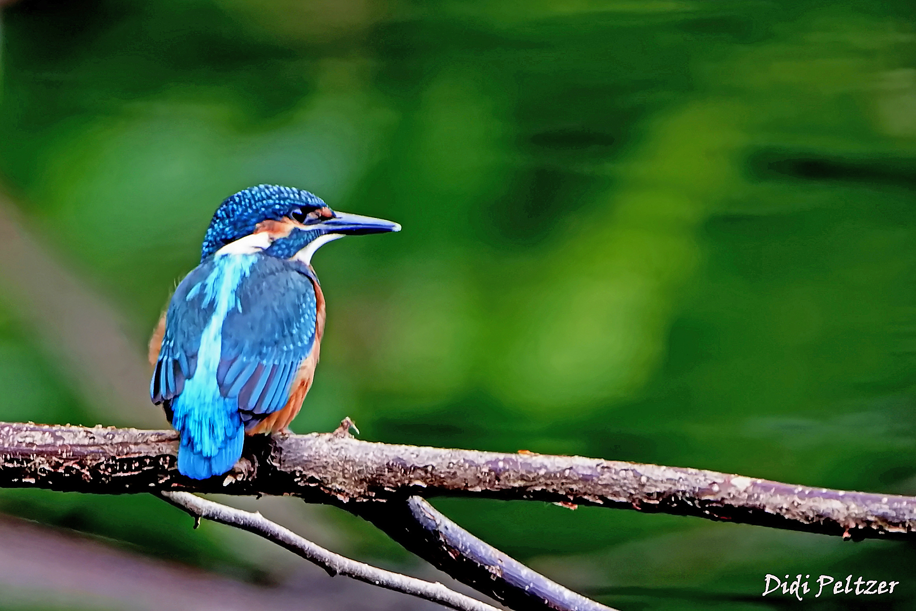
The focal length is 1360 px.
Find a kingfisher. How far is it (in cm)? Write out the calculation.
Position in the image: (245, 325)
Edge pixels: (185, 473), (301, 189)
Span in the image = √((301 - 185)² + (473 - 189)²) = 307 px
Actual span ≈ 11.2 cm
Depth = focal length × actual span / span in the image = 1360 × 11.2 / 307 = 49.6 cm
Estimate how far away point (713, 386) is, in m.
0.690
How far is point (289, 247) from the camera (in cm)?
54.1
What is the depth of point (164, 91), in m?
0.737
